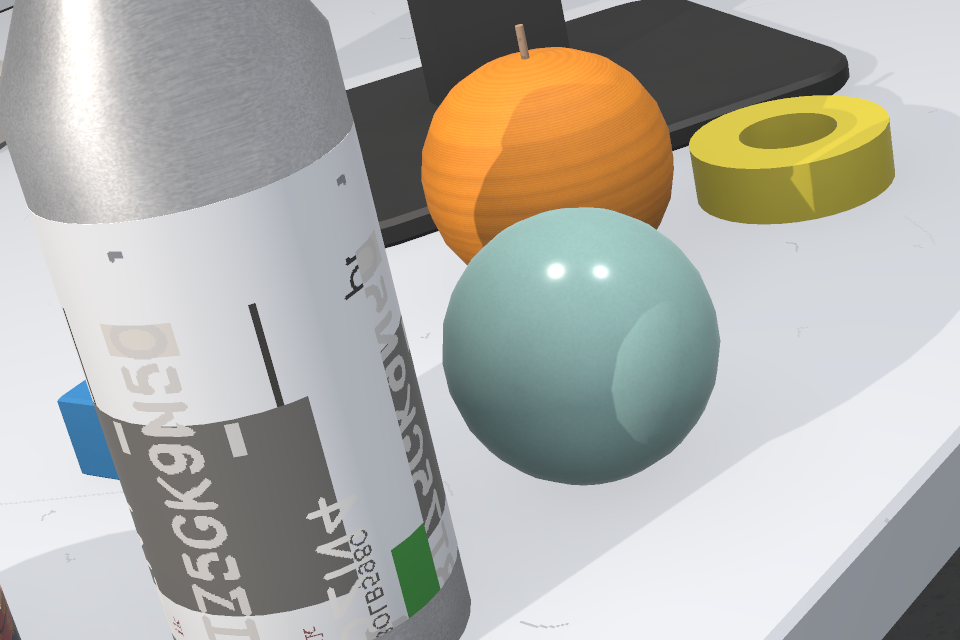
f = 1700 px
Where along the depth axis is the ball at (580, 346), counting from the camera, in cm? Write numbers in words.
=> thirty-eight centimetres
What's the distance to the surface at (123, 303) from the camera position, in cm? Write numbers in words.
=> thirty-one centimetres
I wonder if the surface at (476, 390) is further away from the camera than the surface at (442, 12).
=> no
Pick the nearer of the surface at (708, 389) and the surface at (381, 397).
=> the surface at (381, 397)
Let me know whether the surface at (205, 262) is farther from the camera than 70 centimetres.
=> no
